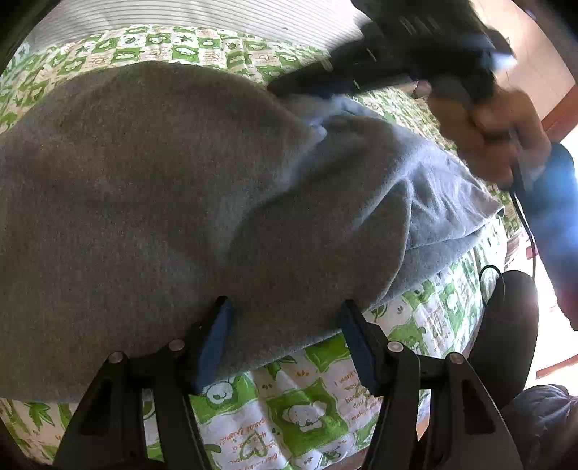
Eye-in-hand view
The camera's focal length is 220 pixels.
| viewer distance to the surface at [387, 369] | 6.5 centimeters |
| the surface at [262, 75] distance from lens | 23.8 centimeters |
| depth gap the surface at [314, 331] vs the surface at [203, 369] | 4.1 centimeters |
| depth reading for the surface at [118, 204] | 10.0 centimeters |
